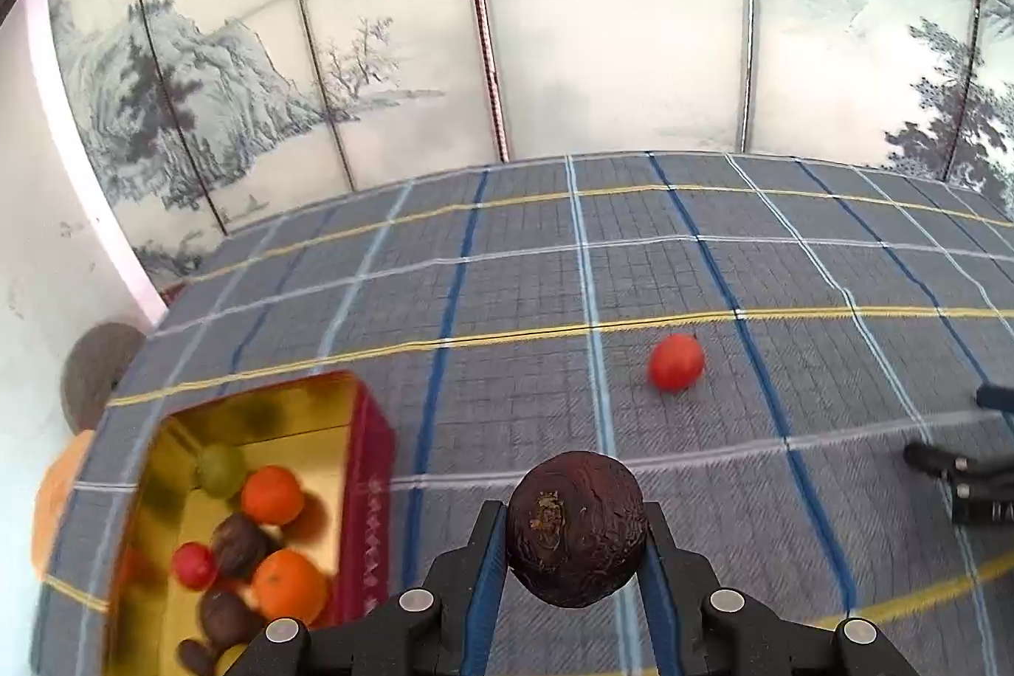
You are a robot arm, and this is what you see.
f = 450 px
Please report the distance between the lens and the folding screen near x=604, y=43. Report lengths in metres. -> 0.638 m
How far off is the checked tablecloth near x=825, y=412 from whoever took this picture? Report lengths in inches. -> 9.6 in
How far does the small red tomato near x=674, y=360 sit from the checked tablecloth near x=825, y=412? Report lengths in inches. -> 4.0 in
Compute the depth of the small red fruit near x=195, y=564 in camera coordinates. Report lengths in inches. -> 7.1 in
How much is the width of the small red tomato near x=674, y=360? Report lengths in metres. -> 0.034 m
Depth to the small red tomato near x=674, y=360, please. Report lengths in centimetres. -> 24.8 cm
